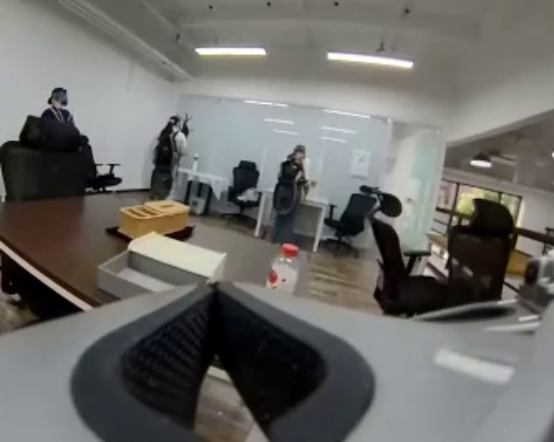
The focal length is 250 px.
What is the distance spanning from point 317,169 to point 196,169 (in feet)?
7.376

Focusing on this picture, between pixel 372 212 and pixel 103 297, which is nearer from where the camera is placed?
pixel 103 297

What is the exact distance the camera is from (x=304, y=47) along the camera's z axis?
3959mm

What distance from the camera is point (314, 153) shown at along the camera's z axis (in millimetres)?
4305

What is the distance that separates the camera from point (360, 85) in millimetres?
3990

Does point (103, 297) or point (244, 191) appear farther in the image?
point (244, 191)

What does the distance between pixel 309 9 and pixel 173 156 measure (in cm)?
307.3

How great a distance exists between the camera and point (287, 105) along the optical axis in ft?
13.857

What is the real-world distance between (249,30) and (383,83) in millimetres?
2513

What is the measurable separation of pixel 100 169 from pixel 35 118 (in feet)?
8.862

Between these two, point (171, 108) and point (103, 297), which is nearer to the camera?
point (103, 297)

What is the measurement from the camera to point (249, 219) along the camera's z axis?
4.343 metres

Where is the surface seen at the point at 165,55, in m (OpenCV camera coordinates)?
(-1.895, -2.954, 3.491)

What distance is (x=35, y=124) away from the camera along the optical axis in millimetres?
777

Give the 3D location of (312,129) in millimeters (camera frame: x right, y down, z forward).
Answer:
(668, -1555, 4249)

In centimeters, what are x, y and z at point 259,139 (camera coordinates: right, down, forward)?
(-27.9, -146.4, 439.4)

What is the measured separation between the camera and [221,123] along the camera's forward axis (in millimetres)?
4436

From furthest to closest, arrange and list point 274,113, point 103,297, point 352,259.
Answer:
point 274,113 → point 352,259 → point 103,297

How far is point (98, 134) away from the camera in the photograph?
297.8 centimetres

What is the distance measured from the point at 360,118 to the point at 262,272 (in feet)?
13.303

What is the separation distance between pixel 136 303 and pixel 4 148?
1310mm

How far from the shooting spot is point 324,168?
4.323 m

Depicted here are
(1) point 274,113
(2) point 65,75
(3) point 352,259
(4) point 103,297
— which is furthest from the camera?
(1) point 274,113
